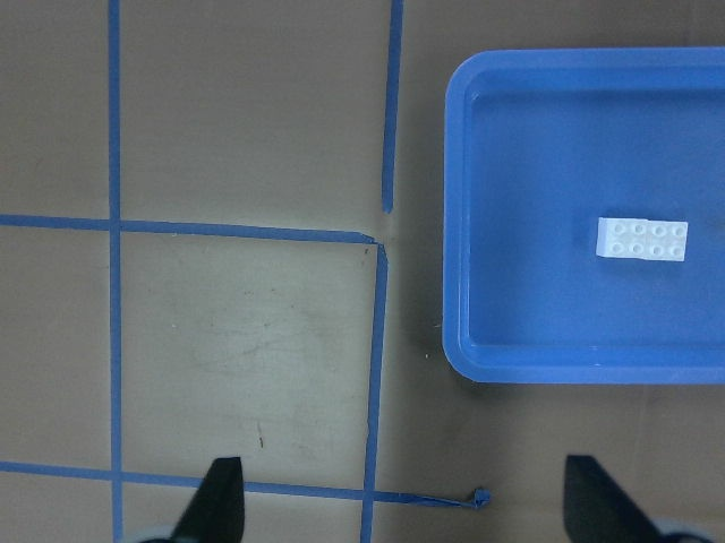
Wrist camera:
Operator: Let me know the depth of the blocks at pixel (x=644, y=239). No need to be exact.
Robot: 43 cm
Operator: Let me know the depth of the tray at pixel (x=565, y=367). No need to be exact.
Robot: 44 cm
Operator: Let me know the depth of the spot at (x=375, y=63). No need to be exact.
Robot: 44 cm
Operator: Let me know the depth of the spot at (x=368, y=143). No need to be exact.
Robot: 45 cm
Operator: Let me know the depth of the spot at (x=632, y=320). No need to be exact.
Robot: 46 cm
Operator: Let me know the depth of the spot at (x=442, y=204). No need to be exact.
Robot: 45 cm
